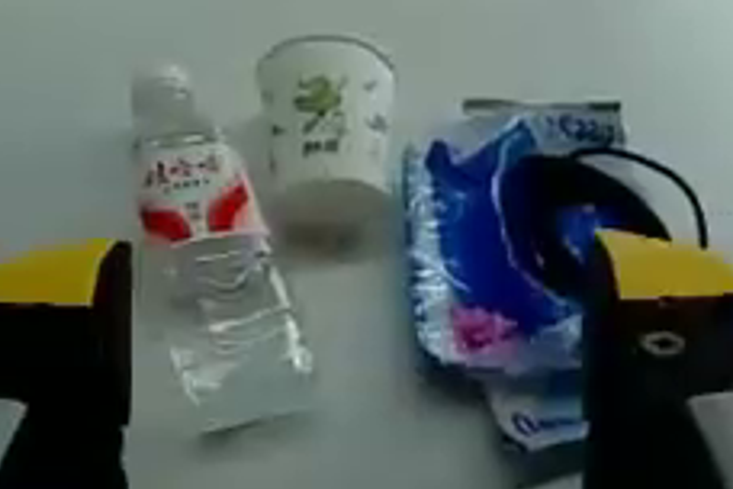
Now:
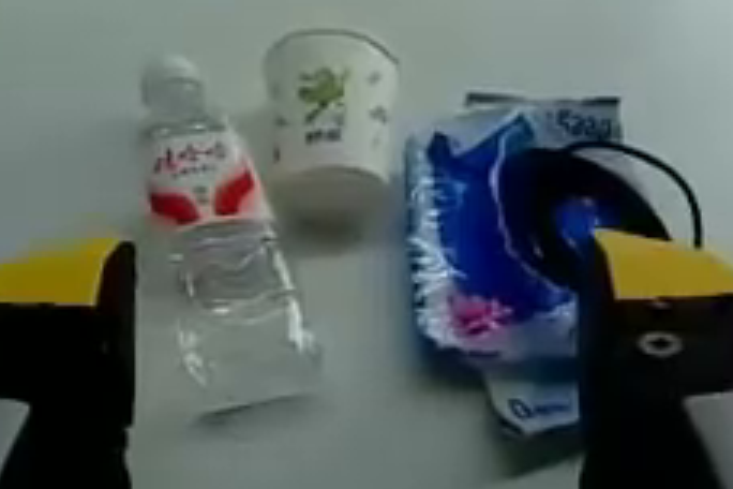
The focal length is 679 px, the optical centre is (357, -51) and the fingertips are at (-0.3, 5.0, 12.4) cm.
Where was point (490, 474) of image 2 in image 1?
out of view
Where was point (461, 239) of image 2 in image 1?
[462, 250]
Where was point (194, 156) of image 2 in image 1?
[186, 169]
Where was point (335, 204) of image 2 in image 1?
[332, 216]
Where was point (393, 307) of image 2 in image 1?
[393, 321]
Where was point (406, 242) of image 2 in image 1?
[406, 255]
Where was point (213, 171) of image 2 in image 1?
[206, 185]
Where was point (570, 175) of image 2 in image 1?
[573, 182]
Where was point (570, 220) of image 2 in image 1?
[573, 227]
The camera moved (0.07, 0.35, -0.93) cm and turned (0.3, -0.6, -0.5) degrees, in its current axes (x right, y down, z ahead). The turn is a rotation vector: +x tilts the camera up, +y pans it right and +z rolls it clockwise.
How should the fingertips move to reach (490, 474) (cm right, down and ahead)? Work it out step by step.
Match in image 1: out of view, so can't triangulate
Estimated depth: about 21.6 cm
Right of the camera: about 5.5 cm
Down from the camera: about 21.8 cm
Offset = (right, down, depth) - fingertips = (5.5, 21.8, 21.6) - (-0.3, 5.0, 12.4) = (5.8, 16.8, 9.2) cm
Between the fingers? no
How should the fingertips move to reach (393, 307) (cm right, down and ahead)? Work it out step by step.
Match in image 1: (393, 321)
Lens distortion: too large to triangulate
Estimated depth: about 28.4 cm
Right of the camera: about 1.7 cm
Down from the camera: about 16.6 cm
Offset = (right, down, depth) - fingertips = (1.7, 16.6, 28.4) - (-0.3, 5.0, 12.4) = (2.0, 11.6, 16.0) cm
Between the fingers? no
